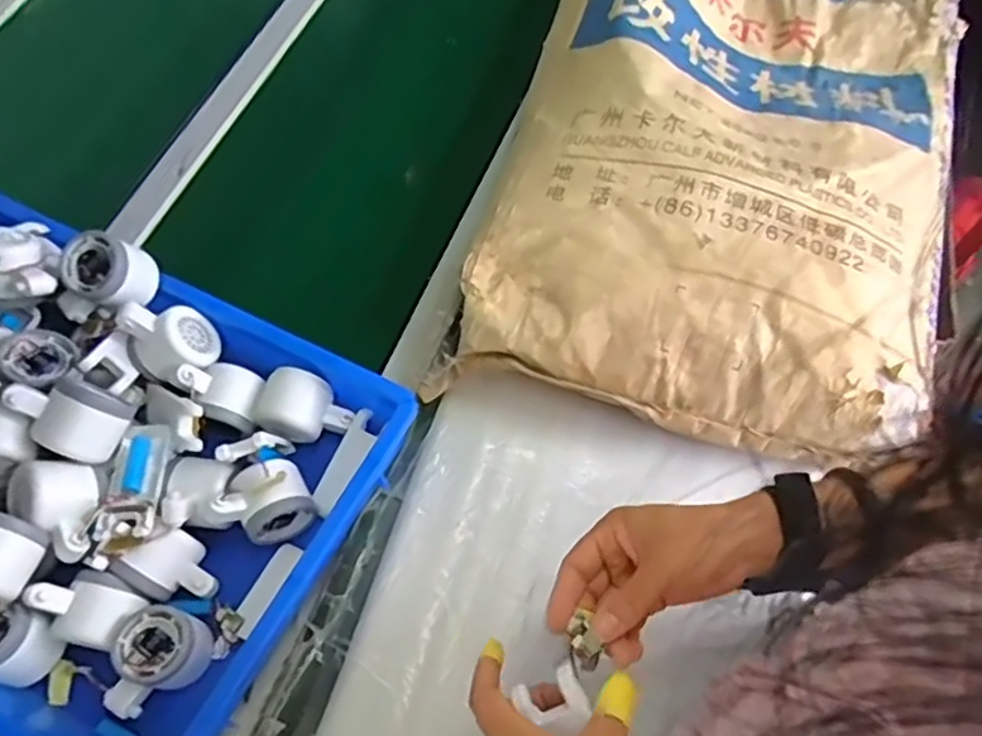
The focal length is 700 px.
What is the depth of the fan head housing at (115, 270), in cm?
62.1
